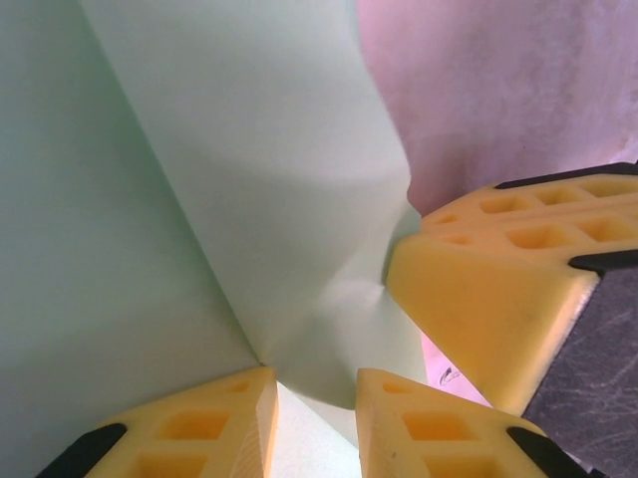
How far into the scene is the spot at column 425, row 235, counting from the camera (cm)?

Approximately 10 cm.

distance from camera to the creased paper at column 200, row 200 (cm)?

Approximately 7 cm.

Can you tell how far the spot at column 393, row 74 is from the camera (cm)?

Approximately 9 cm.

